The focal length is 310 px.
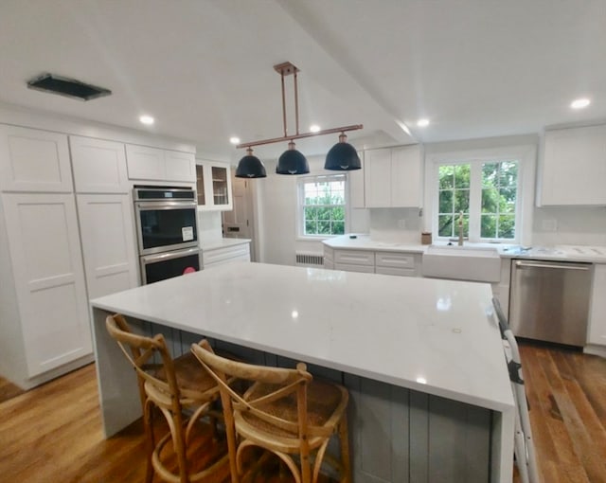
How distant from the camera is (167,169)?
3.39 meters

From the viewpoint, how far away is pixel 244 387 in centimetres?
159

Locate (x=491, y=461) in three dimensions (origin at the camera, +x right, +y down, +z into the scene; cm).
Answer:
(67, 78, 109)

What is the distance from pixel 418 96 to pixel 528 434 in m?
2.02

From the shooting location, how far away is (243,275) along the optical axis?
2297mm

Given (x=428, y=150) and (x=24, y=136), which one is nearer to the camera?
(x=24, y=136)

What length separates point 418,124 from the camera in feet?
9.55

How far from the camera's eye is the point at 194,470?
1641 mm

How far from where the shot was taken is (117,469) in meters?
1.67

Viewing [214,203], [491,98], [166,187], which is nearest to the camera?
[491,98]

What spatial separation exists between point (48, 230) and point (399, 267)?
3.28 metres

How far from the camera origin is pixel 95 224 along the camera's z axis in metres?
2.76

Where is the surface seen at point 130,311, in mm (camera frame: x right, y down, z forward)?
(-900, 363, 1614)

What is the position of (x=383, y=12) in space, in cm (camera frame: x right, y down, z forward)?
(32, -92, 125)

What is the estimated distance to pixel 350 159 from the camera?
1.76m

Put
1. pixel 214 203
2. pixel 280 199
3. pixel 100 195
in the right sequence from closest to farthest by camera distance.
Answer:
pixel 100 195
pixel 214 203
pixel 280 199

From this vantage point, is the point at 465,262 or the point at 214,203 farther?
the point at 214,203

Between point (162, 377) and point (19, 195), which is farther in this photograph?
point (19, 195)

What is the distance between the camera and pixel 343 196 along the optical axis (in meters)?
4.87

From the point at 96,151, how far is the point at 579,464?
4.01 m

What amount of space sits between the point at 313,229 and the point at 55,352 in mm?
3633

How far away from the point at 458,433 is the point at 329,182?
414cm

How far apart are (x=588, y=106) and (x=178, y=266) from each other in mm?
4001
